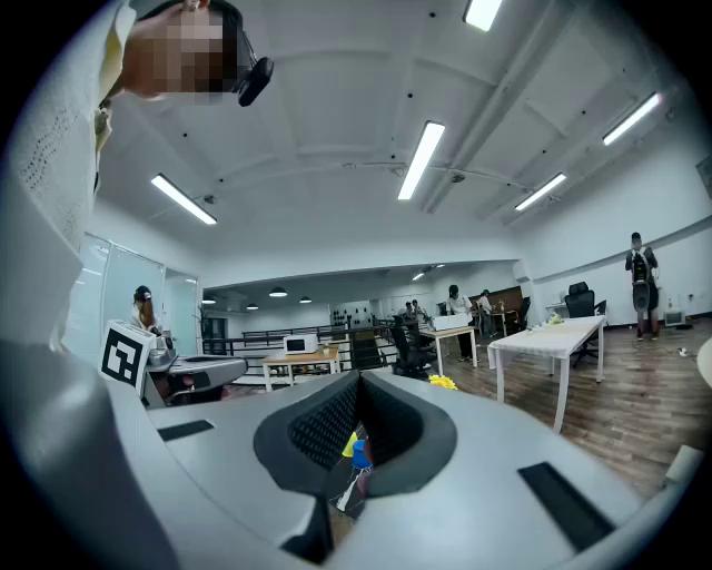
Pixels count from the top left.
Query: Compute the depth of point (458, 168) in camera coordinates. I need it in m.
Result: That's 2.333 m.
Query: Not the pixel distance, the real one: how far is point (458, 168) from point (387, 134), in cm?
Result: Straight line: 138.9 cm.
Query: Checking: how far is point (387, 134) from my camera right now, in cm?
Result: Somewhere near 201.3 cm.
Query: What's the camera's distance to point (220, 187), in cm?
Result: 236.5 cm or so.
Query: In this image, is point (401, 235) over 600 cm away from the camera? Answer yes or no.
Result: No.
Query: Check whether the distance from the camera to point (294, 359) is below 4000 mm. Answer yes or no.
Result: Yes.
